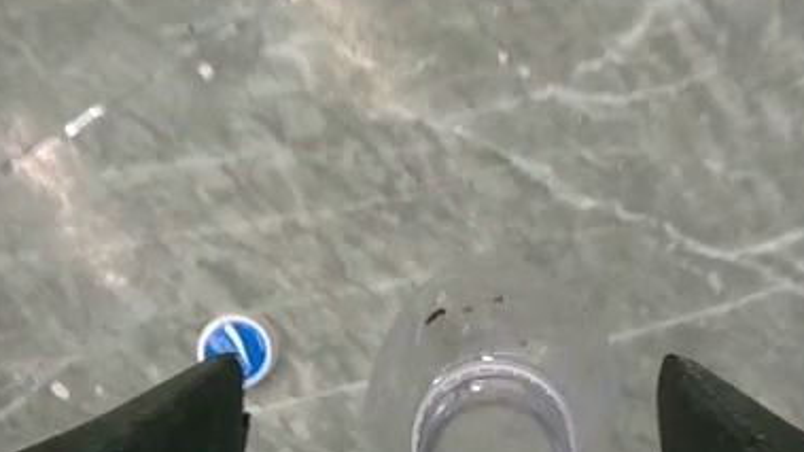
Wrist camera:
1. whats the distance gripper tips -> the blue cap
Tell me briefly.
Straight-line range from the fingertips to the blue cap: 19.9 centimeters.
